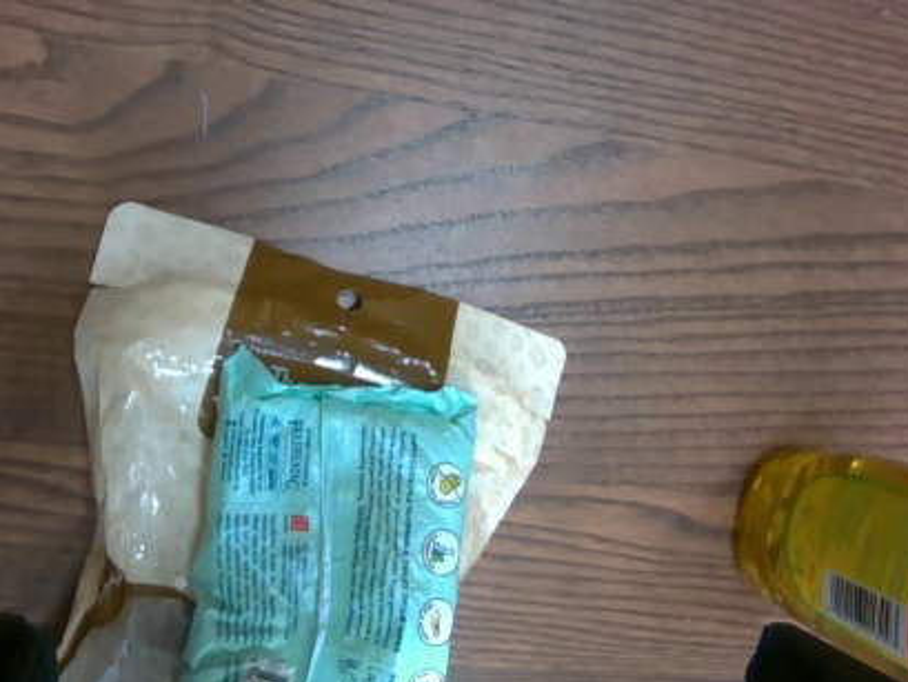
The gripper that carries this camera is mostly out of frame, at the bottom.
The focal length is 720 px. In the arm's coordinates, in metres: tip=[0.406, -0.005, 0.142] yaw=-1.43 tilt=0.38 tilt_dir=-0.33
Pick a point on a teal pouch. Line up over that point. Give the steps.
Teal pouch: at (336, 492)
Going straight down, the gripper lands at: (318, 476)
Offset right in the image ~ 0.004 m
Offset up in the image ~ -0.005 m
Image right, in the arm's axes = (cos(yaw), sin(yaw)) = (cos(-1.43), sin(-1.43)) = (0.140, -0.990)
Image up, in the arm's axes = (-sin(yaw), cos(yaw)) = (0.990, 0.140)
Move = offset right * image right + offset up * image up = 0.004 * (0.140, -0.990) + (-0.005) * (0.990, 0.140) = (-0.004, -0.005) m
New position = tip + move = (0.406, -0.005) + (-0.004, -0.005) = (0.402, -0.010) m
Distance to move = sqrt((-0.004)**2 + (-0.005)**2) = 0.006 m
Lined up already (within 0.02 m)? 0.006 < 0.02, so yes
